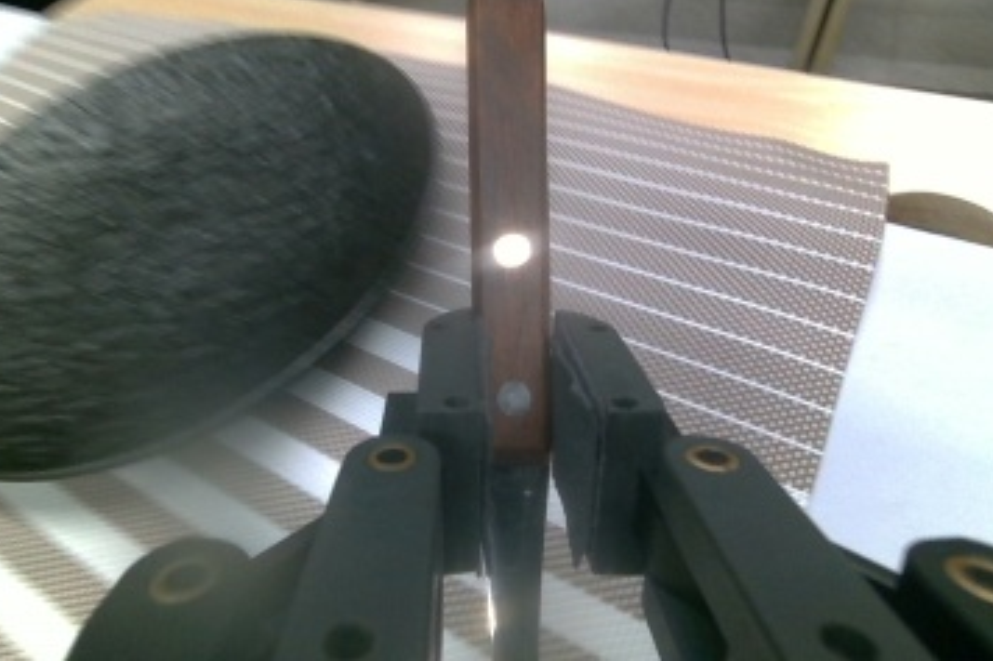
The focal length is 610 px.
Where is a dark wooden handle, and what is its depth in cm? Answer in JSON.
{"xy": [506, 23], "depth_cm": 9.8}
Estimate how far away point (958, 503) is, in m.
0.139
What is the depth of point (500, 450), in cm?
8.6
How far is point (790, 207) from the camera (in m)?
0.197
